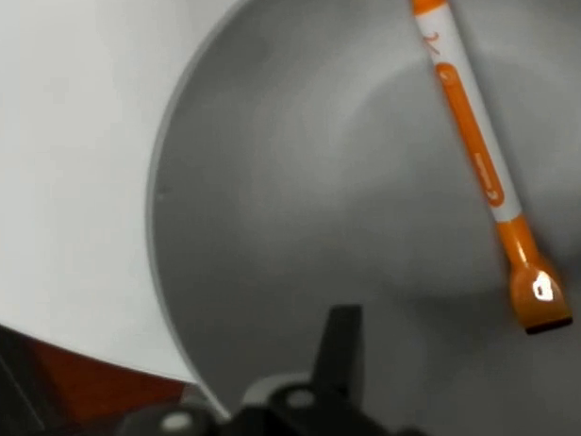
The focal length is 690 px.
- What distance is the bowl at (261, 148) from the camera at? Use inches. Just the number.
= 8.2
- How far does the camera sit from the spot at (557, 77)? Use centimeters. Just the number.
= 20.3
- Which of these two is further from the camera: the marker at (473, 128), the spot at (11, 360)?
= spot at (11, 360)
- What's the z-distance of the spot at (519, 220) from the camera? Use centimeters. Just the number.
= 20.9
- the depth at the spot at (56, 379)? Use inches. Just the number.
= 47.9
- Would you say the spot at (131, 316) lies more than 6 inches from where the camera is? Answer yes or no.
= yes
